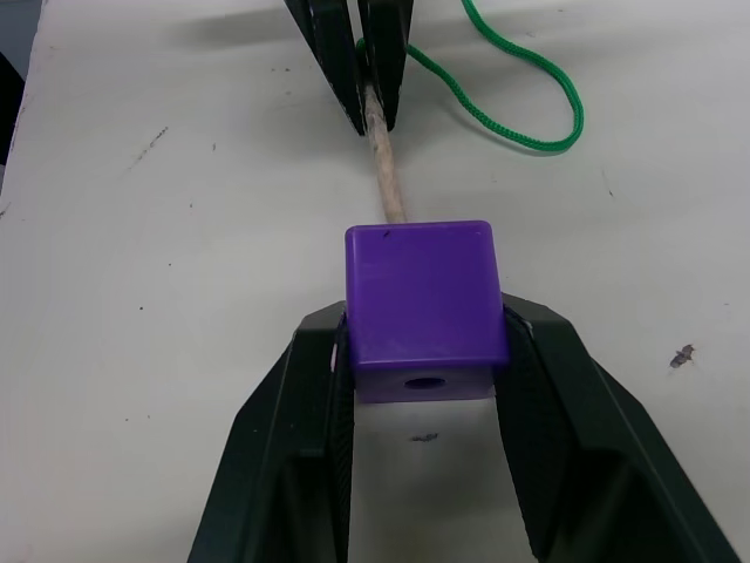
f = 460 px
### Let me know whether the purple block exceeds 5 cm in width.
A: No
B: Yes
A

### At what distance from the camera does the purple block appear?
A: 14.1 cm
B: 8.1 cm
B

